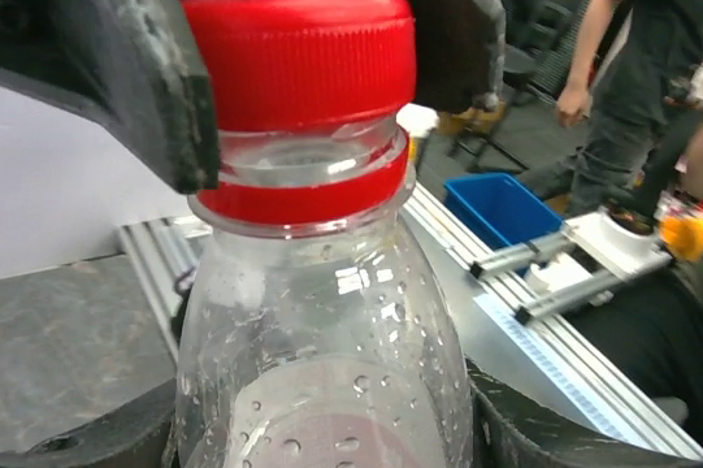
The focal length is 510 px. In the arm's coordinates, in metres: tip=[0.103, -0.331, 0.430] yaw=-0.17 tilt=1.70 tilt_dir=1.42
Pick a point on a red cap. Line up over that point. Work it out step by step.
Red cap: at (296, 61)
Where the gripper would land: below the picture
Offset right in the picture ≈ -0.018 m
Offset up in the picture ≈ -0.037 m, after correcting for the viewing angle (in raw pixels, the point is above the landing spot)
Picture right, in the arm's axes = (cos(yaw), sin(yaw)) = (cos(-0.17), sin(-0.17)) = (0.986, -0.169)
Picture up, in the arm's axes = (-sin(yaw), cos(yaw)) = (0.169, 0.986)
Move = offset right * picture right + offset up * picture up = -0.018 * (0.986, -0.169) + (-0.037) * (0.169, 0.986) = (-0.024, -0.033) m
Target = tip + move = (0.103, -0.331) + (-0.024, -0.033) = (0.079, -0.364) m
Distance to move = sqrt((-0.024)^2 + (-0.033)^2) = 0.041 m
Lined up to begin with (within 0.02 m)? 0.041 >= 0.02, so no
